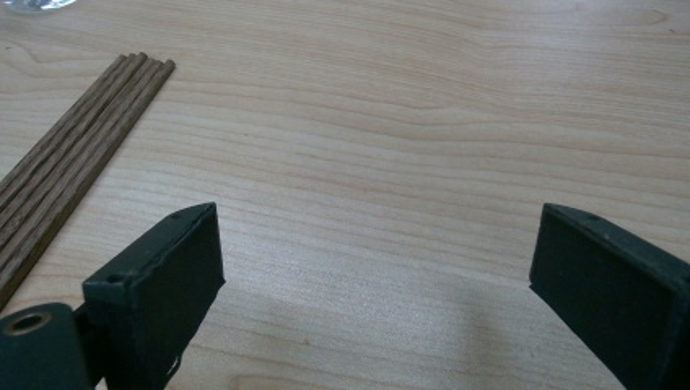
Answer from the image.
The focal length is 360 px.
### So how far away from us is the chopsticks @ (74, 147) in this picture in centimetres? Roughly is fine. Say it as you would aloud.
Sixteen centimetres.

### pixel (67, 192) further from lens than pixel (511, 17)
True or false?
False.

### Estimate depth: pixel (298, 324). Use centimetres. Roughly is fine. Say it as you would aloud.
Twelve centimetres.

